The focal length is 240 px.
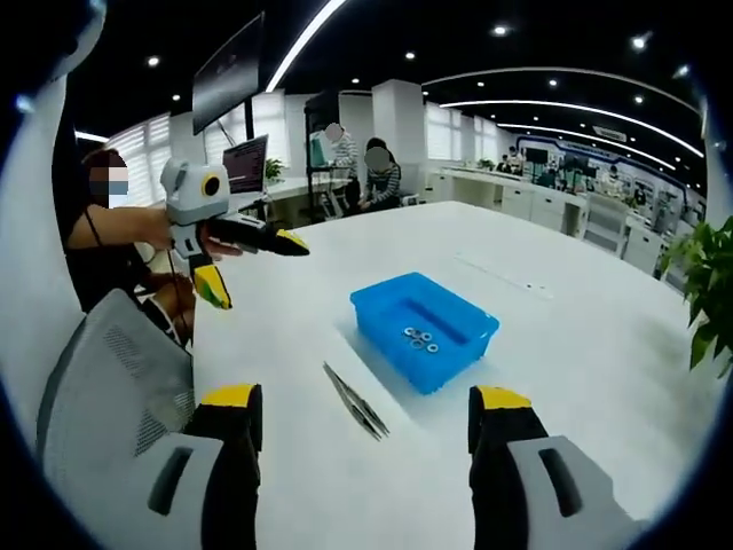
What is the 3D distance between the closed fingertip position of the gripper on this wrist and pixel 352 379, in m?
0.151

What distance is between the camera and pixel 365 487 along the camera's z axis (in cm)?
15.1

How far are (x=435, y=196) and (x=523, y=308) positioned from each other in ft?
10.804

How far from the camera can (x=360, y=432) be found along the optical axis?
203 millimetres

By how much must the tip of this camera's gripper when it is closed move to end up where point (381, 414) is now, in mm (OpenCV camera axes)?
(11, 77, 97)

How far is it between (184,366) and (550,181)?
5.856 metres

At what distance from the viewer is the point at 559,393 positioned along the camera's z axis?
20.1 cm

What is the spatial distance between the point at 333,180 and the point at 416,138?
8.666 ft

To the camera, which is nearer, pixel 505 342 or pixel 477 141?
pixel 505 342

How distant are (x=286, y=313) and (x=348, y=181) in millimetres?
2249

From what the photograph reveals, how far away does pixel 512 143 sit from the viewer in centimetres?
504.0

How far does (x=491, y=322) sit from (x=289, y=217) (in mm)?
3076

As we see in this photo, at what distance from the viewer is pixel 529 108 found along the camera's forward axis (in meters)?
3.476

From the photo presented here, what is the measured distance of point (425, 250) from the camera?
1.962 feet

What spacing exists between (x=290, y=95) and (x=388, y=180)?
127.86 inches

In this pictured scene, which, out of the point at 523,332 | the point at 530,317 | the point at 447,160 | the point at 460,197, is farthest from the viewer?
the point at 447,160

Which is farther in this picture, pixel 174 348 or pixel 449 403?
pixel 174 348

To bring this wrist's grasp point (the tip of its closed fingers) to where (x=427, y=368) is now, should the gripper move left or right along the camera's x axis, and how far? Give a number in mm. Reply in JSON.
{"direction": "right", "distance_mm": 54}

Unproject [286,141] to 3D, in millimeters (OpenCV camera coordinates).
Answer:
(-1485, -2537, 3755)

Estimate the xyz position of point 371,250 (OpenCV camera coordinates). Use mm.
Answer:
(10, -74, 606)

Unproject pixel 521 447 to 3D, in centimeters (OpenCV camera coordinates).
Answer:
(6.9, 7.5, 7.2)

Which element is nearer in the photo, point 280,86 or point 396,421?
point 396,421

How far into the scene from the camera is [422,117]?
3.783 metres

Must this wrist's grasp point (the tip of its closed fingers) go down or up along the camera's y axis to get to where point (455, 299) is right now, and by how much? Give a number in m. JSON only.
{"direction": "up", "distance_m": 0.034}

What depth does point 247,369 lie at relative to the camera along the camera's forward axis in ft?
0.896

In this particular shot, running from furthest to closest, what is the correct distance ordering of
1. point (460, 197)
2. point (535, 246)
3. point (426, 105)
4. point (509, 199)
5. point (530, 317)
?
point (426, 105) → point (460, 197) → point (509, 199) → point (535, 246) → point (530, 317)

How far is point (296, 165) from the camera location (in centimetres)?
401.0
